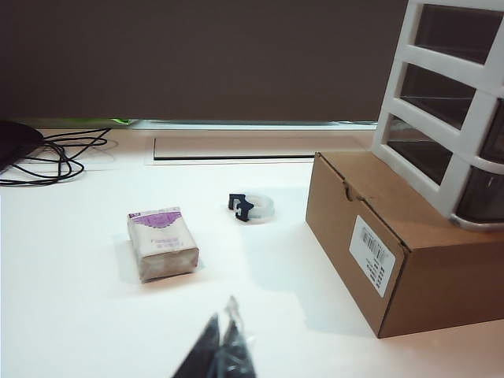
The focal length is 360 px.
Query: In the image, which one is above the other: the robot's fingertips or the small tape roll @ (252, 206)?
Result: In the image, the small tape roll @ (252, 206) is above the robot's fingertips.
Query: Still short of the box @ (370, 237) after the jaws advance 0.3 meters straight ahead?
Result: no
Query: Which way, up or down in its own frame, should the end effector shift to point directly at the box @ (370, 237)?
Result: You'd move down.
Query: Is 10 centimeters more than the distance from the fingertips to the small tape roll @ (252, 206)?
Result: no
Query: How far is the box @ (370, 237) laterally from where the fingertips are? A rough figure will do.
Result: Close to 0.10 meters to the right.
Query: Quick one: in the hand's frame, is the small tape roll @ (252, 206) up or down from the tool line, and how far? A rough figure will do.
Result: You'd move 0.14 meters down.
